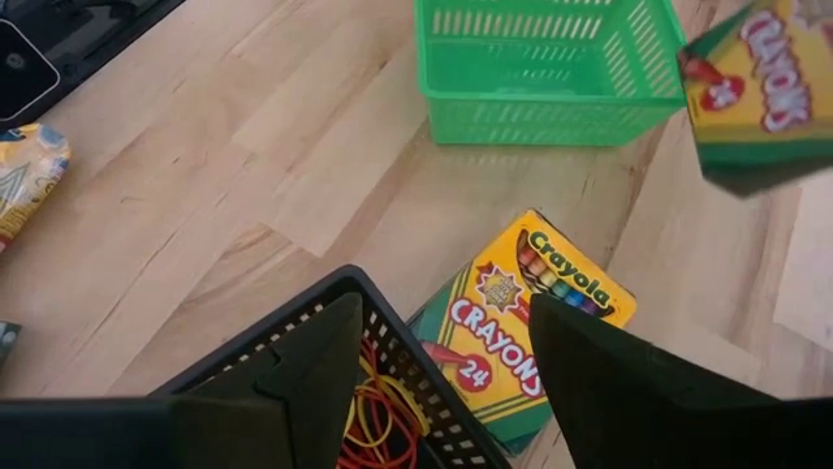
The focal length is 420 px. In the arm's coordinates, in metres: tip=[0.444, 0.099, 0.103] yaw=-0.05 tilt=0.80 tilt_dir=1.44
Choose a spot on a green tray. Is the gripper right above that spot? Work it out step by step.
Green tray: pixel (548, 72)
Going straight down, the gripper lands at: (428, 353)
Gap right in the image: about 0.092 m
Gap up in the image: about 0.202 m
Image right, in the arm's axes = (cos(yaw), sin(yaw)) = (cos(-0.05), sin(-0.05)) = (0.999, -0.050)
Image up, in the arm's axes = (-sin(yaw), cos(yaw)) = (0.050, 0.999)
Move = gap right * image right + gap up * image up = 0.092 * (0.999, -0.050) + 0.202 * (0.050, 0.999) = (0.102, 0.197) m
New position = tip + move = (0.444, 0.099) + (0.102, 0.197) = (0.546, 0.296) m
Length of the move = sqrt(0.102^2 + 0.197^2) = 0.222 m
Lined up (within 0.02 m)? 0.222 >= 0.02, so no
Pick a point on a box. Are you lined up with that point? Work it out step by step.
Box: pixel (470, 323)
Going straight down, the gripper lands at: (428, 353)
Gap right in the image: about 0.022 m
Gap up in the image: about 0.018 m
Image right, in the arm's axes = (cos(yaw), sin(yaw)) = (cos(-0.05), sin(-0.05)) = (0.999, -0.050)
Image up, in the arm's axes = (-sin(yaw), cos(yaw)) = (0.050, 0.999)
Move = gap right * image right + gap up * image up = 0.022 * (0.999, -0.050) + 0.018 * (0.050, 0.999) = (0.023, 0.017) m
New position = tip + move = (0.444, 0.099) + (0.023, 0.017) = (0.467, 0.116) m
Length of the move = sqrt(0.023^2 + 0.017^2) = 0.029 m
Lined up (within 0.02 m)? 0.029 >= 0.02, so no
